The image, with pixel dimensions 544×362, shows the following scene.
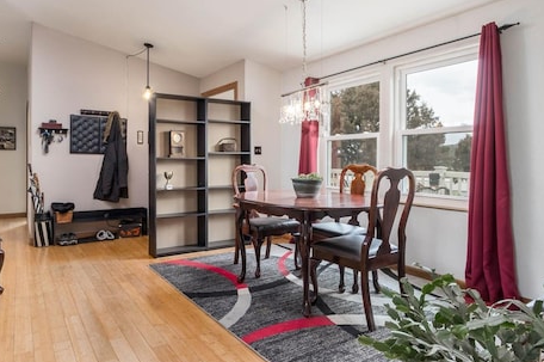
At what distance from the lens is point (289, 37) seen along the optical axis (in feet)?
13.3

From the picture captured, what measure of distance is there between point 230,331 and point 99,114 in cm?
415

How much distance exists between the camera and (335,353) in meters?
2.20

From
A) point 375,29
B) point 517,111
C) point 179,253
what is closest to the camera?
point 517,111

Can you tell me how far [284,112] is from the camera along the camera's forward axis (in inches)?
135

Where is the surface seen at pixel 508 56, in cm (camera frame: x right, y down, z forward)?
(180, -96, 288)

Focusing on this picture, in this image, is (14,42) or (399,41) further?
(14,42)

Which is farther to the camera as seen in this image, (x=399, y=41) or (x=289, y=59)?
(x=289, y=59)

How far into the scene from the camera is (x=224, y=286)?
322 centimetres

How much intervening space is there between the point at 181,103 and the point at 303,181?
2116mm

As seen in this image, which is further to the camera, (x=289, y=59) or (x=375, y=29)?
(x=289, y=59)

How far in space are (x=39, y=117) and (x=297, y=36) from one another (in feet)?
11.9

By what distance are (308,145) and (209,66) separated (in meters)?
2.07

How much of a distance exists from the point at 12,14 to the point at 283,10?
3.58 m

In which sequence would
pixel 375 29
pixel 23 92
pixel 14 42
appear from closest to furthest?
1. pixel 375 29
2. pixel 14 42
3. pixel 23 92

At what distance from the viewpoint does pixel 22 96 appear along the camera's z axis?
22.2ft

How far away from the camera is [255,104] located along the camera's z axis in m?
4.94

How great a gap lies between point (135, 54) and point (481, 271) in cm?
514

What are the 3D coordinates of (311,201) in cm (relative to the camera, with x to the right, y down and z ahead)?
(31, 15, 294)

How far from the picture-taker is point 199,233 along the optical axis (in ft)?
15.1

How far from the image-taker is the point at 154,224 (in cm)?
413

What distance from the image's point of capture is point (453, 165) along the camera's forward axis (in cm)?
340

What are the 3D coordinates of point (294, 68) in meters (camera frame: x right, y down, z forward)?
(0.29, -1.54, 4.94)
